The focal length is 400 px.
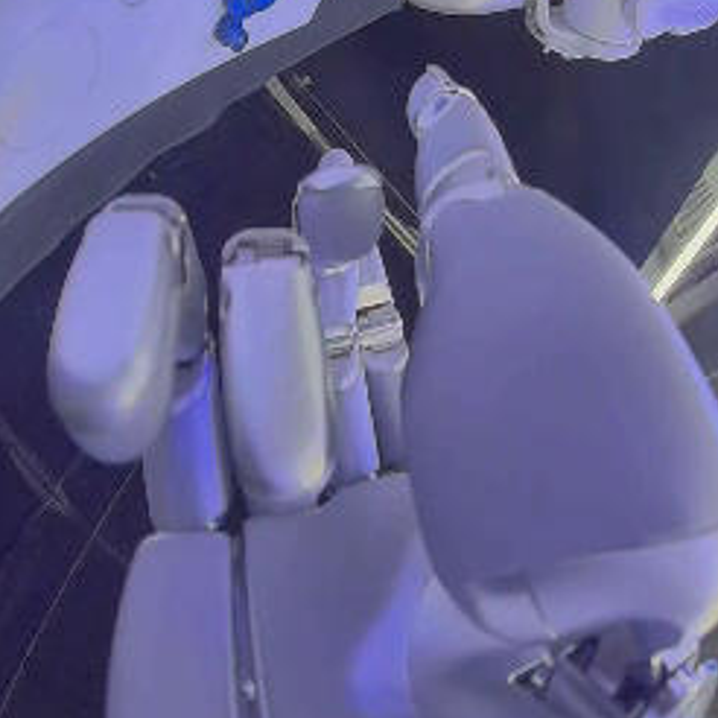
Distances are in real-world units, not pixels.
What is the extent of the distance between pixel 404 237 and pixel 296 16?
25.82 inches

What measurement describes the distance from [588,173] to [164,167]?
1.151 meters

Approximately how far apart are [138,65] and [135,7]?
0.135ft

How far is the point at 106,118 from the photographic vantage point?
204mm

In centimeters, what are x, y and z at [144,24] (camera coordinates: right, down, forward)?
(-13.2, -13.9, 17.5)

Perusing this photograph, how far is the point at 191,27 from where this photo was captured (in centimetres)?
21.4

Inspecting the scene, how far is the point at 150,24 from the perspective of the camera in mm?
179

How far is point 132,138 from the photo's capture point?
249 mm

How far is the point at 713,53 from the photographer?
0.762 meters

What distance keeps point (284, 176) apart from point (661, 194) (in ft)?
3.944

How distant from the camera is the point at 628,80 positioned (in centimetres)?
86.4

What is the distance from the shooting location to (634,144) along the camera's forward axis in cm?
94.6

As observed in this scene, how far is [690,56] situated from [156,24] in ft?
4.804

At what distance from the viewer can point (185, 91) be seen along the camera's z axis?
270 mm

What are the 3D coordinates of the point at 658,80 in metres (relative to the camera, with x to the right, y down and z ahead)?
(0.933, -0.671, 0.845)

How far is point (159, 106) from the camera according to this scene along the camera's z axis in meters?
0.251

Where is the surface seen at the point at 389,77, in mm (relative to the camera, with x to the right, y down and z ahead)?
(64, -591, 920)
